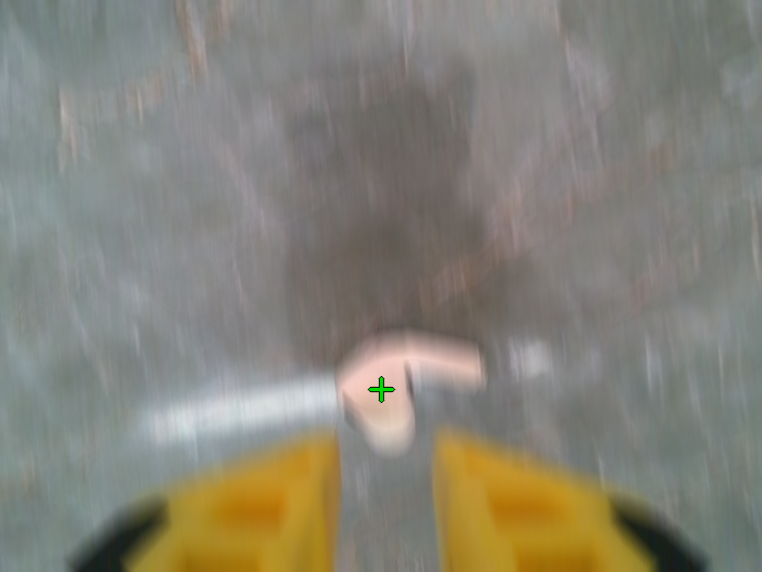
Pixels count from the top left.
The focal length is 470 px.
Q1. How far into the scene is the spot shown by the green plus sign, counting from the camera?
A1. 10 cm

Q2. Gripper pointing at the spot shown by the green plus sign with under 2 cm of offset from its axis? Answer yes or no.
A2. yes

